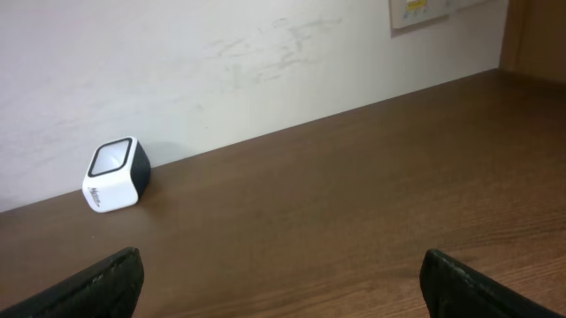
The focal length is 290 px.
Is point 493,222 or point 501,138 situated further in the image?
point 501,138

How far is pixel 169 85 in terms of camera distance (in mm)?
563

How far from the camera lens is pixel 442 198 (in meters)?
0.340

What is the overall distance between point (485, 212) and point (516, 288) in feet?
0.302

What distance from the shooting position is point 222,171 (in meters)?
0.536

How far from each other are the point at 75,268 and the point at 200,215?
0.599 ft

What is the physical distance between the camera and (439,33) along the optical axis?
1.917ft

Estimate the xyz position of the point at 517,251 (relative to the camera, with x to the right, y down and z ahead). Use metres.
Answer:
(0.217, 0.086, 0.260)

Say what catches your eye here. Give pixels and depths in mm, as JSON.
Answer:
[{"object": "scanner", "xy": [115, 175], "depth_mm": 490}]

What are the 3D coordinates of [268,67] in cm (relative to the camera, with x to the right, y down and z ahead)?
(-2.4, -18.0, 57.1)

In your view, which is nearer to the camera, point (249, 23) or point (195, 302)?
point (195, 302)

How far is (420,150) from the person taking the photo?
43.7cm

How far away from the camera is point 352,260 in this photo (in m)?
0.296

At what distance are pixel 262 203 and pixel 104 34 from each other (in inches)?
16.34

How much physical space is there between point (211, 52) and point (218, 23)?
5.4 centimetres

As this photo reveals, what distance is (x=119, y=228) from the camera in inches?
17.97

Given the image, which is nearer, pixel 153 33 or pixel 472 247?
pixel 472 247

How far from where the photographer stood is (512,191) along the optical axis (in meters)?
0.323
